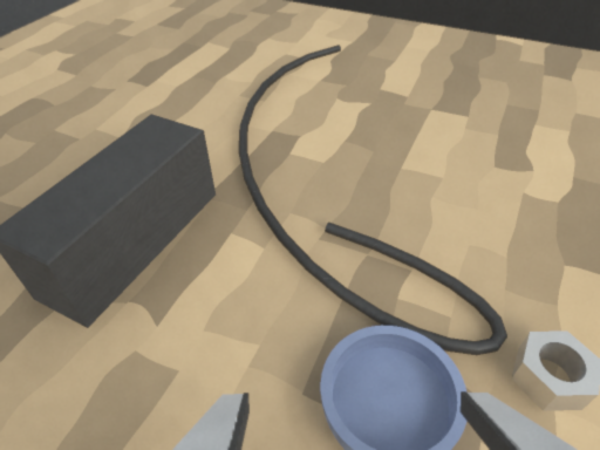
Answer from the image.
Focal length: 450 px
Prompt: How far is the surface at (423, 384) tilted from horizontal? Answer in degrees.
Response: Around 0°.

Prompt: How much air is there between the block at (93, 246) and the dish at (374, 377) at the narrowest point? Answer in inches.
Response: Around 3.9in.

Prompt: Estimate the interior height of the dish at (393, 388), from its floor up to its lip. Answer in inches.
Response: Around 0.4in.

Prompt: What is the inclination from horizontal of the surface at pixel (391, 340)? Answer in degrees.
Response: Around 84°.

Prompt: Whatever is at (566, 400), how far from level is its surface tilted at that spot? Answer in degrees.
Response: Around 88°.

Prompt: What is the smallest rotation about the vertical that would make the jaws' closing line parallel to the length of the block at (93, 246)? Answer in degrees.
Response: Around 62°.

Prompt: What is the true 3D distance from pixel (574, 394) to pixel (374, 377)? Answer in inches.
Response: Around 2.8in.

